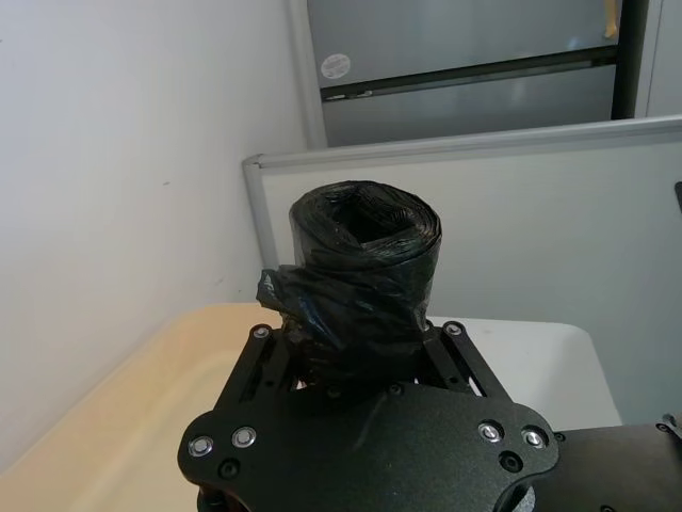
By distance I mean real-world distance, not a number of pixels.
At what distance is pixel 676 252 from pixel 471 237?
285 millimetres

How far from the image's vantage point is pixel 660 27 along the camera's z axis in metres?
0.72

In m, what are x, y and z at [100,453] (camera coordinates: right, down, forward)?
(-0.241, 0.198, 0.419)

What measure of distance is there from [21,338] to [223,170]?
35.2 cm

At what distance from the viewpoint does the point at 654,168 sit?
56.2 centimetres

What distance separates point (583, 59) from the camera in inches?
31.78

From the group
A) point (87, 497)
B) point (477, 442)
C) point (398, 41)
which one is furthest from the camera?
point (398, 41)

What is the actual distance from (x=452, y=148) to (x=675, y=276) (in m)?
0.38

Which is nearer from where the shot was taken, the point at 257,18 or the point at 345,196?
the point at 345,196

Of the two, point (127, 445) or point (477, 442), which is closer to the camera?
point (477, 442)

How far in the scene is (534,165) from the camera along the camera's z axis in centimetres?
60.1

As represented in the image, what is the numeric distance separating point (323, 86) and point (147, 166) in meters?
0.54

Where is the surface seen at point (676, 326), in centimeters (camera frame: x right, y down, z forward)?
(52.7, 10.8, 65.0)

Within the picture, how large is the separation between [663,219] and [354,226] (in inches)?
24.66

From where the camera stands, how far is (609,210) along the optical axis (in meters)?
0.60

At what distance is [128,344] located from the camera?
51.4cm

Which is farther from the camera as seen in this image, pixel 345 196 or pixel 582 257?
pixel 582 257

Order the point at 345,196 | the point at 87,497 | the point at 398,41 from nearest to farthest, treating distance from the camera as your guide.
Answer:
the point at 345,196
the point at 87,497
the point at 398,41

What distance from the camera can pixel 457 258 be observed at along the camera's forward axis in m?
0.68

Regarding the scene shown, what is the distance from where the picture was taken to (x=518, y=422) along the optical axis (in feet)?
0.36

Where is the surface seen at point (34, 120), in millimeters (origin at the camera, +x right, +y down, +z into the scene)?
(-272, -123, 370)

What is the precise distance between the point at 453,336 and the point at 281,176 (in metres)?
0.57

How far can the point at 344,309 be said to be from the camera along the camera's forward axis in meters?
0.12
